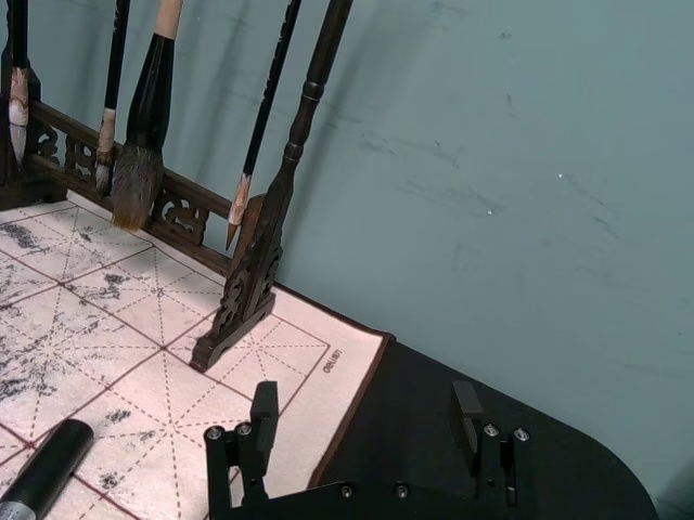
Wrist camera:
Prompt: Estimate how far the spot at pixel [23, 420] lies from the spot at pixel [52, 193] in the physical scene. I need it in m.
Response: 0.258 meters

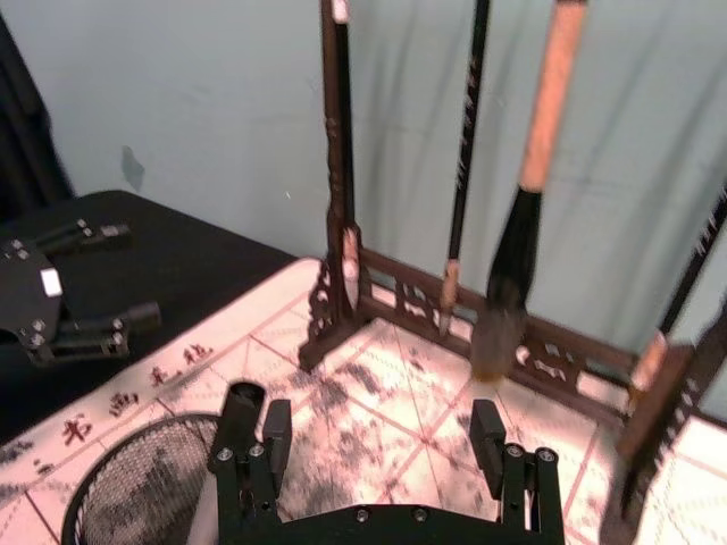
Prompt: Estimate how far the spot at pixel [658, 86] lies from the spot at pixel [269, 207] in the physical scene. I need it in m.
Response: 0.427 meters

